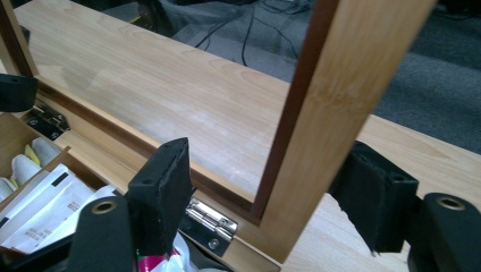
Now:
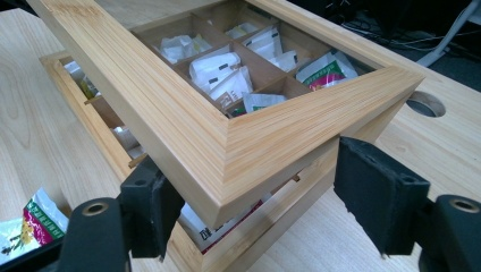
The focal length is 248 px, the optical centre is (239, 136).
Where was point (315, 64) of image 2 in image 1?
hidden
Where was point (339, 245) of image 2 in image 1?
out of view
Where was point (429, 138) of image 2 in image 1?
[343, 242]
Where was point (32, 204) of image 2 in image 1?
out of view
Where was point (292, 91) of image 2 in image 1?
out of view
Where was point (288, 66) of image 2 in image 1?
hidden
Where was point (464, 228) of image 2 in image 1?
on the gripper
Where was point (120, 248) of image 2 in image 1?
on the gripper
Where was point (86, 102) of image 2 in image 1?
out of view
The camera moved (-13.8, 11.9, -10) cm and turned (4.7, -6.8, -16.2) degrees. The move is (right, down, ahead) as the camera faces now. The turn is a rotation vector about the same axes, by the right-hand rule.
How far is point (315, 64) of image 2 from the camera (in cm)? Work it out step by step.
In image 1: hidden, so can't triangulate
Depth ≈ 22.5 cm
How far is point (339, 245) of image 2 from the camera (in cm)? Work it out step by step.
In image 1: out of view, so can't triangulate
Depth ≈ 19.6 cm
